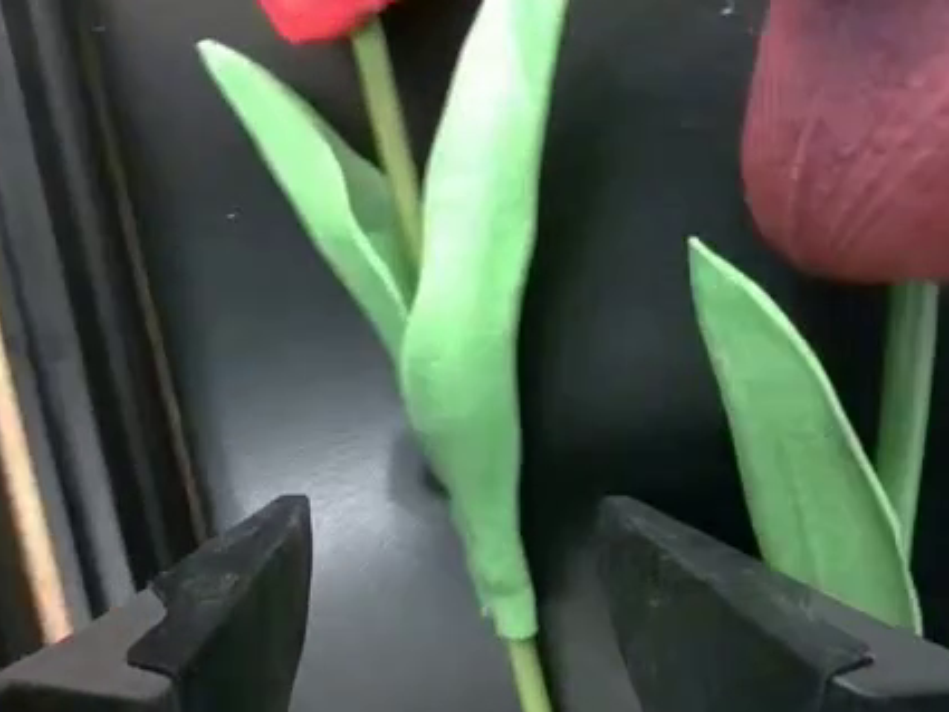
Q: how far are the fingertips from the red tulip at pixel 927,123? In inches, please. No need to be exact.
3 inches

With respect to the gripper, is the green tulip stem at pixel 909,367 located on the left or on the right?
right

Up or down relative to the camera picture to get the arm pointing at the green tulip stem at pixel 909,367?
up

